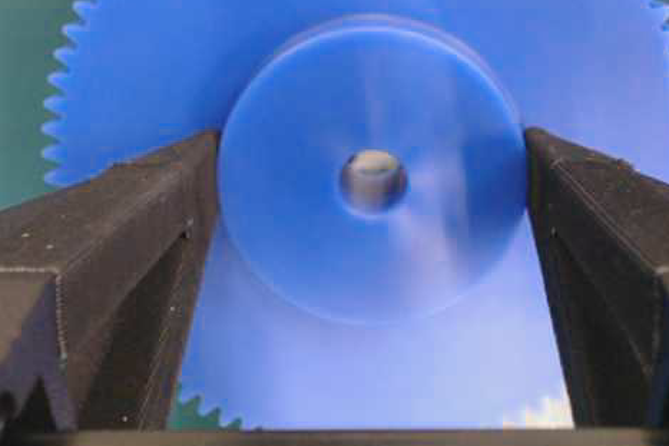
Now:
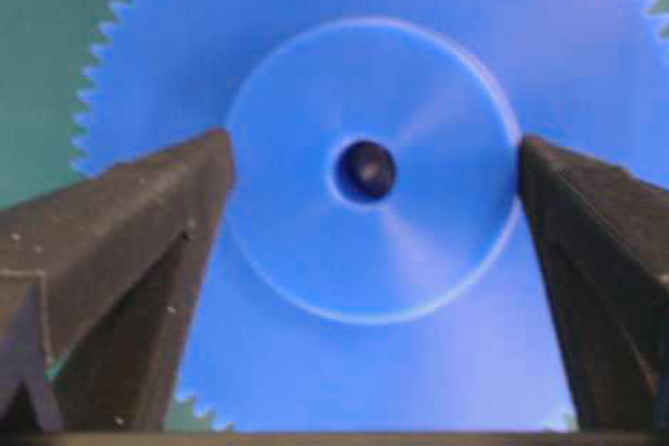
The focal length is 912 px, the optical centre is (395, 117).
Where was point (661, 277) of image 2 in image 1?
on the gripper
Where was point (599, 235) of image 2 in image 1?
on the gripper
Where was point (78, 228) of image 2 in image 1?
on the gripper
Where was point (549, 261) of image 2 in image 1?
on the gripper
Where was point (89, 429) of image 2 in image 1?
on the gripper
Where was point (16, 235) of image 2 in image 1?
on the gripper
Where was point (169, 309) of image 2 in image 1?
on the gripper
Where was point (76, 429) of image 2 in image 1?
on the gripper
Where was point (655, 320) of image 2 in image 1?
on the gripper
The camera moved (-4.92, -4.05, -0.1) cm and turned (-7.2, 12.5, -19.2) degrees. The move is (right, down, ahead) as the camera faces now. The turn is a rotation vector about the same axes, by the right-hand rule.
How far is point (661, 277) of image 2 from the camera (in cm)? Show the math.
Same point in image 1: it moves with the camera, so can't triangulate
Depth ≈ 10.0 cm
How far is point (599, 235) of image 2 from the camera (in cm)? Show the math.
Same point in image 1: it moves with the camera, so can't triangulate
Depth ≈ 12.1 cm
